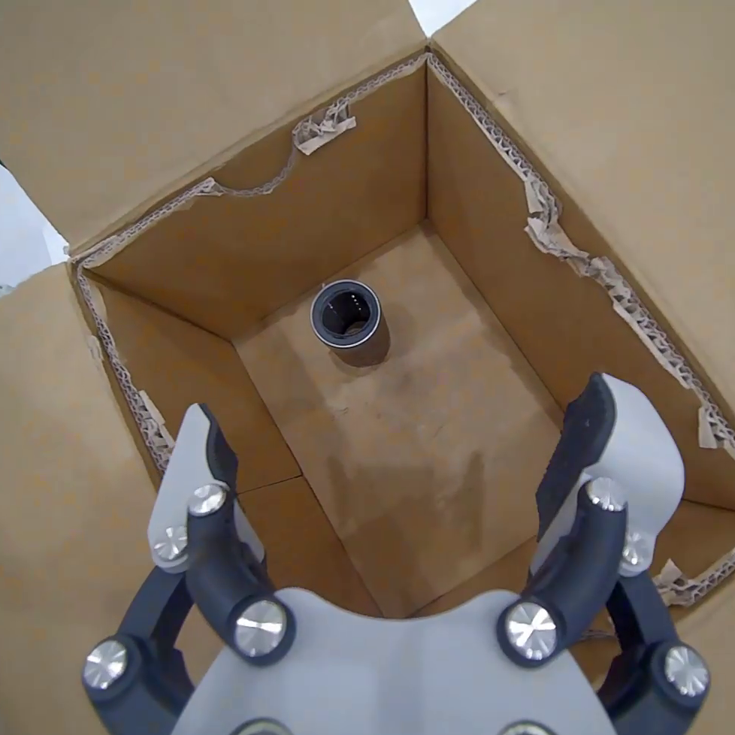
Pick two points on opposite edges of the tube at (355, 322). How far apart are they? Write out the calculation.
Physical size ≈ 4.9 cm
Endpoints: (315, 334), (382, 315)
Size in pixels = √((382 − 315)² + (334 − 315)²) = 70 px
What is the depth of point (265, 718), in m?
0.048
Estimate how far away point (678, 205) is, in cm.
15.0
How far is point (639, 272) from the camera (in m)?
0.155
